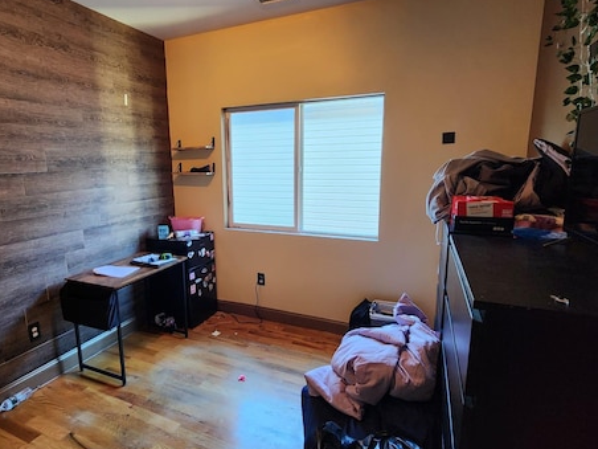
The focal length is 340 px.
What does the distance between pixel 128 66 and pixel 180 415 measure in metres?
2.69

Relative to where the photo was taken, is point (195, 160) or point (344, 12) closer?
point (344, 12)

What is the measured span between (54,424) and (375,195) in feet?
8.61

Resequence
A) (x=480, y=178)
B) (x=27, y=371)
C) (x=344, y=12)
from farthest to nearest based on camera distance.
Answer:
(x=344, y=12) > (x=27, y=371) > (x=480, y=178)

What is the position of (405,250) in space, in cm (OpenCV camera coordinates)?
(80, 20, 272)

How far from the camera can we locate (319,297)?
9.79 ft

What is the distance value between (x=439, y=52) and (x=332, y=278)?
185cm

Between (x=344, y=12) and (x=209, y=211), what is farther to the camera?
(x=209, y=211)

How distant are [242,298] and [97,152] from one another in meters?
1.81

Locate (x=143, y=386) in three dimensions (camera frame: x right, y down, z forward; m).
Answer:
(-1.06, 1.09, 2.18)

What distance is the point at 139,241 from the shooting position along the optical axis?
2.93 m

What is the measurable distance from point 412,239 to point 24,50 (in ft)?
9.68

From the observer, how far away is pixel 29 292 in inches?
79.9

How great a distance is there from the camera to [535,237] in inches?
56.3

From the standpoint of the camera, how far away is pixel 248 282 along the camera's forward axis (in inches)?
126

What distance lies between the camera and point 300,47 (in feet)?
8.90

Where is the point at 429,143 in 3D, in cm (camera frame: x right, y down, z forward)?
(92, -58, 256)

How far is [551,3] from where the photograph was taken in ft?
7.16

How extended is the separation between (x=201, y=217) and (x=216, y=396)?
5.49 ft

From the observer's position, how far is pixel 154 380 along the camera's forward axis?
2.24 meters

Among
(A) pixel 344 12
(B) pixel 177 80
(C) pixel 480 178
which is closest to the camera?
(C) pixel 480 178

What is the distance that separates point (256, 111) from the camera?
3.00m
